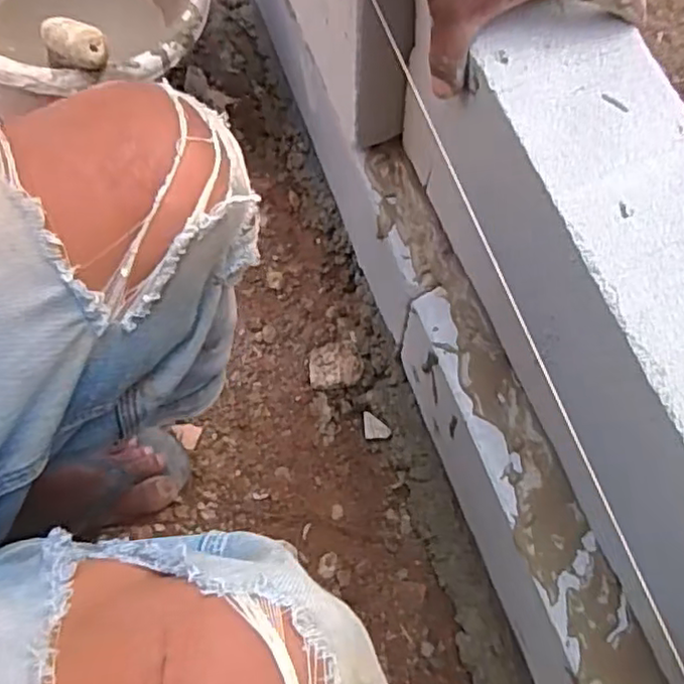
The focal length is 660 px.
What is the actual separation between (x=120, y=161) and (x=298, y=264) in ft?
1.661

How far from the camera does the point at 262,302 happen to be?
2.622 ft

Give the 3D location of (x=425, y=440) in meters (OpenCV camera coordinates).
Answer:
(0.095, 0.112, 0.708)

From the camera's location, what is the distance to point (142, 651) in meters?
0.219

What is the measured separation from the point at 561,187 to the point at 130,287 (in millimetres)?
237

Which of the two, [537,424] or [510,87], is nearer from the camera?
[510,87]

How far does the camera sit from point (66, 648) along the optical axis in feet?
0.767

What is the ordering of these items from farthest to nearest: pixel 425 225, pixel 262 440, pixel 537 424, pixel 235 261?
pixel 262 440 > pixel 425 225 > pixel 537 424 > pixel 235 261

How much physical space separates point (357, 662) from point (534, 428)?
0.330 m

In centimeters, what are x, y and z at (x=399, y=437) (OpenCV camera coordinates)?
(6.8, 11.2, 73.0)

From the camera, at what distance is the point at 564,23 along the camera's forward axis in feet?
1.322

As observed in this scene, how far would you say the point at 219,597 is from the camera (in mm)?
228

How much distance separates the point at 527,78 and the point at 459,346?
0.225 meters

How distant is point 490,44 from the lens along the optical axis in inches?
15.69

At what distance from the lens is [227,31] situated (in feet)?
3.021

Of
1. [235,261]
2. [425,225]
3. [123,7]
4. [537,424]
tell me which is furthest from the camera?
[123,7]

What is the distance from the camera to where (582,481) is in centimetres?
50.9

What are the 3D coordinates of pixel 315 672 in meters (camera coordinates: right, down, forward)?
(-0.008, 0.112, 0.215)

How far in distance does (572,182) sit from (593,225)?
0.028m

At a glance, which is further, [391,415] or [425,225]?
[391,415]

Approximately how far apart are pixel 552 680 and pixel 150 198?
0.562 metres

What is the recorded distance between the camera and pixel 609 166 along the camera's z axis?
1.224ft

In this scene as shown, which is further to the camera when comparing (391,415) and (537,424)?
(391,415)
